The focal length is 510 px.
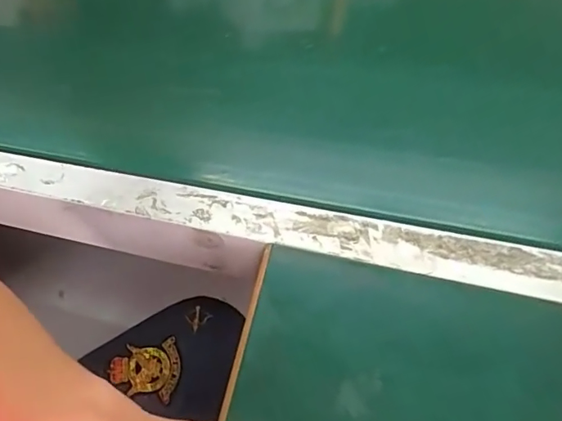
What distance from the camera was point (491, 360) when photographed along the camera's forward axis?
340 millimetres

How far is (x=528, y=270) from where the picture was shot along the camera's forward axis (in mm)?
381

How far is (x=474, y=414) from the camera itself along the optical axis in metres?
0.32

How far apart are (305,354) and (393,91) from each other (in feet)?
1.63

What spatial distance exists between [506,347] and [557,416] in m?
0.04

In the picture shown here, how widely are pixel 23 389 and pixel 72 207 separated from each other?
22.6cm

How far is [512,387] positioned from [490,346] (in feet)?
0.08

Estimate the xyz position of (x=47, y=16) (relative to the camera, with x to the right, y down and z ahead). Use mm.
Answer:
(-525, -436, 1054)

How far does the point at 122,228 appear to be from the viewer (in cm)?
40.6

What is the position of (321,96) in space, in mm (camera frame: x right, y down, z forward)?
(53, -185, 853)

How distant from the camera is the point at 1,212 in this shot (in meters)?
0.43

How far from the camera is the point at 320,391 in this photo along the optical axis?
321 millimetres

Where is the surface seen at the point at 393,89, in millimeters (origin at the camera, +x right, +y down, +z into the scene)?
(140, -164, 740)

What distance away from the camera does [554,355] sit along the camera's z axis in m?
0.34

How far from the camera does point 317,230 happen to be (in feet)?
1.28

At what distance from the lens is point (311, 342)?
33.8 cm
